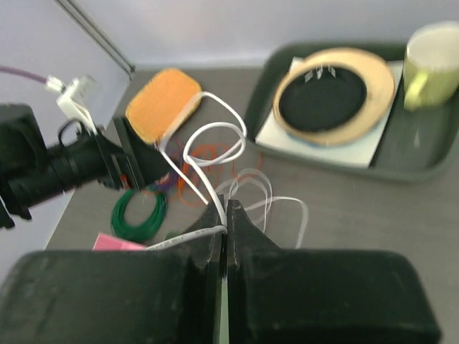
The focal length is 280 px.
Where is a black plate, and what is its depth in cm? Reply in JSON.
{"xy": [320, 100], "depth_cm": 50.6}
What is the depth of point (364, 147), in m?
0.453
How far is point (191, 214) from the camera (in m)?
0.579
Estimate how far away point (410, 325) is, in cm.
2.9
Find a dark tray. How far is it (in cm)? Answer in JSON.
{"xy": [418, 143], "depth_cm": 45.6}
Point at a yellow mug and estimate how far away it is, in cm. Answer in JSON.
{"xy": [431, 68], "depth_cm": 39.2}
